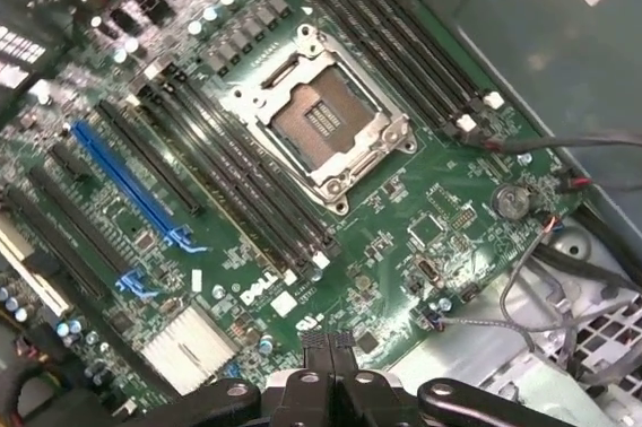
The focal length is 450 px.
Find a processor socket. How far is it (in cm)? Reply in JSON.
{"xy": [320, 114], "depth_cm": 27.2}
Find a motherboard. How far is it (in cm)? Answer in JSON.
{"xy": [244, 171], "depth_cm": 27.3}
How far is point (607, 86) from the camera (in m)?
0.195
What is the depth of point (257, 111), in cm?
27.0
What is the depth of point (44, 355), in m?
0.247
